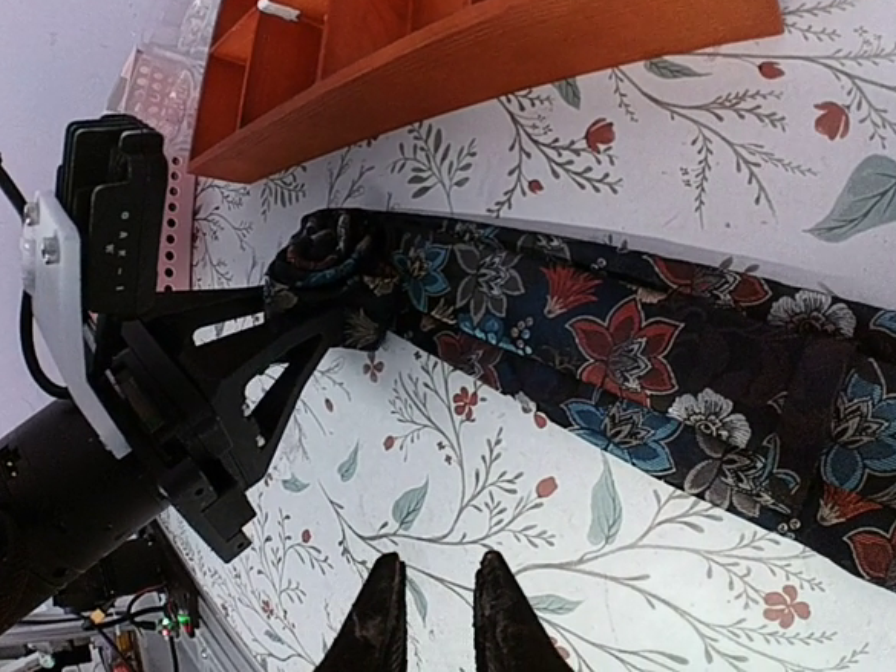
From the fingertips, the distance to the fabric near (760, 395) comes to 8 cm.
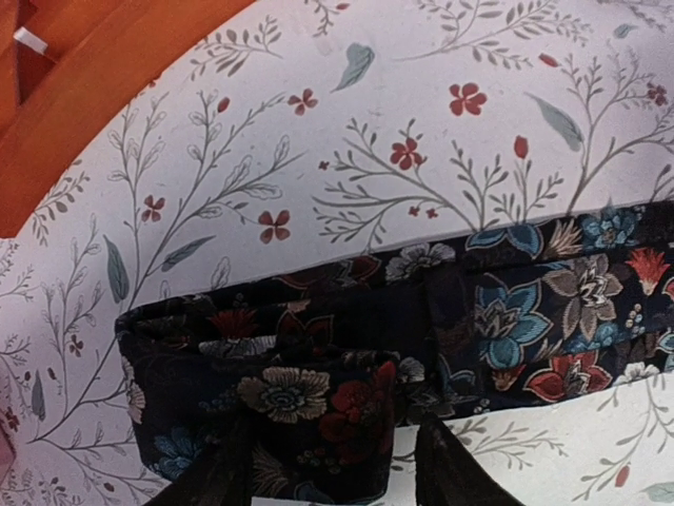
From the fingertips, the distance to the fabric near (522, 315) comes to 7 cm.
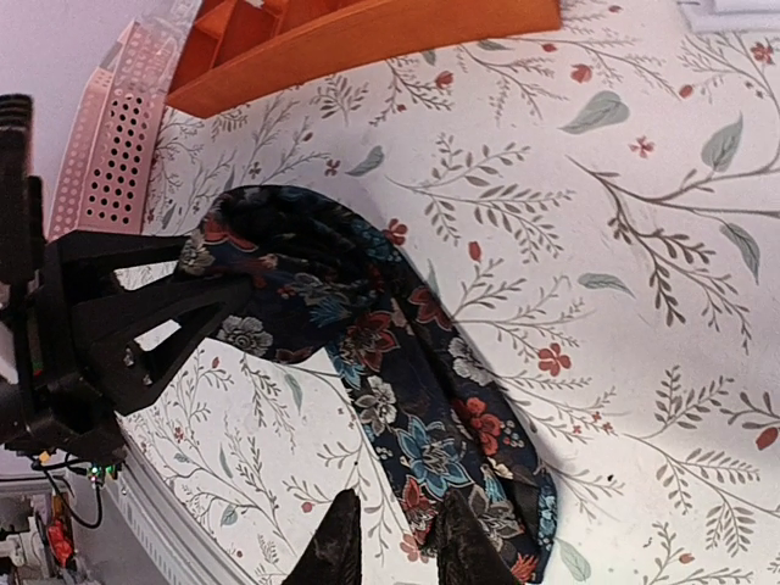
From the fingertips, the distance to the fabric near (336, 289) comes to 11 cm.
